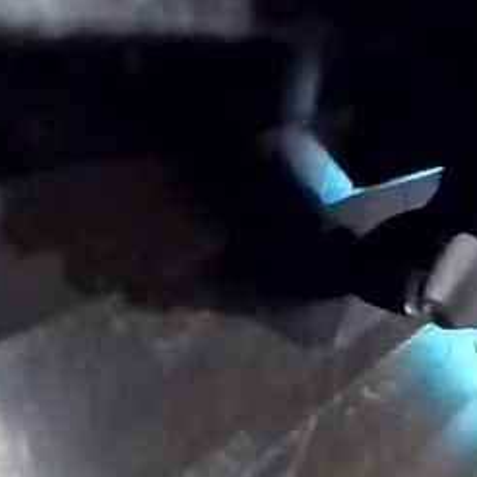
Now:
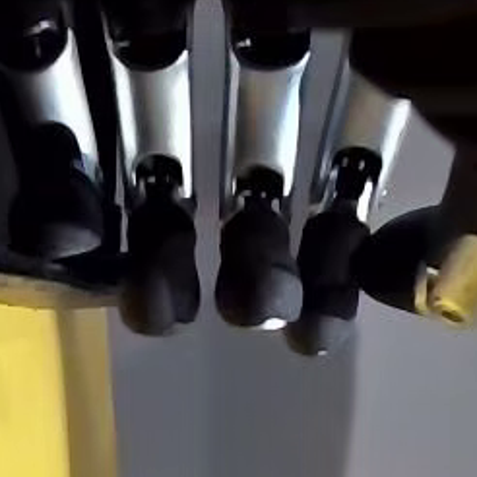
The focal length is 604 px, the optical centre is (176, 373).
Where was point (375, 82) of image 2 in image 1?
on the gripper
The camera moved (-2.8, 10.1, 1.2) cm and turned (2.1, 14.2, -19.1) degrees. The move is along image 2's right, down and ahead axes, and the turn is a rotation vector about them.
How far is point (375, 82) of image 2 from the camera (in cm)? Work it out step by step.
Same point in image 1: it moves with the camera, so can't triangulate
Depth ≈ 6.2 cm
